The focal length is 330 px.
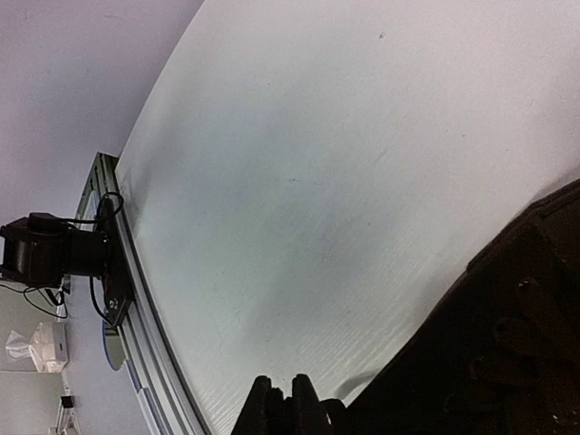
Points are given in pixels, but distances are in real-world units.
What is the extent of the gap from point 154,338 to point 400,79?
1.063 feet

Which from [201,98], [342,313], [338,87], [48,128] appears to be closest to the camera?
[342,313]

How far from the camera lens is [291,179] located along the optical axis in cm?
22.8

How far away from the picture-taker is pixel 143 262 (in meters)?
0.368

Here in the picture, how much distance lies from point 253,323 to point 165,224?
0.170m

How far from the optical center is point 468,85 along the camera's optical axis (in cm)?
15.2

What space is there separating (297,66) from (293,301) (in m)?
0.179

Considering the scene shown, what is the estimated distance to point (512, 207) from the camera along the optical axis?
130 mm

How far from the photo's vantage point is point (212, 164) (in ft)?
0.971

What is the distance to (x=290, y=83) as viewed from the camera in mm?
244

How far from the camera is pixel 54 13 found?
1.027ft

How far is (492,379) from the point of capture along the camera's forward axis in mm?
89

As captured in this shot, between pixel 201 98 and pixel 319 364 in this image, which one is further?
pixel 201 98

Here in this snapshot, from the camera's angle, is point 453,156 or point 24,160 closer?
point 453,156

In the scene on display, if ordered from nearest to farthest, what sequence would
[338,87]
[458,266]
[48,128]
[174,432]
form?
[458,266], [338,87], [174,432], [48,128]

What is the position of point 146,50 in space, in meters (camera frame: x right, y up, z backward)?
(-0.218, 0.256, -0.426)

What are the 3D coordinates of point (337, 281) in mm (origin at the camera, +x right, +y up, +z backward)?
(28, -38, -190)

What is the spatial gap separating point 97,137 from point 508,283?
576mm

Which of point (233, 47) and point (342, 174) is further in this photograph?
point (233, 47)

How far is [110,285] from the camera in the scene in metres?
0.377

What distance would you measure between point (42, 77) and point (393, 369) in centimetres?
55.1

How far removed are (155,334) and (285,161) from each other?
0.229 metres

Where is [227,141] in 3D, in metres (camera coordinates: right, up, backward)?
(-0.056, 0.069, -0.286)
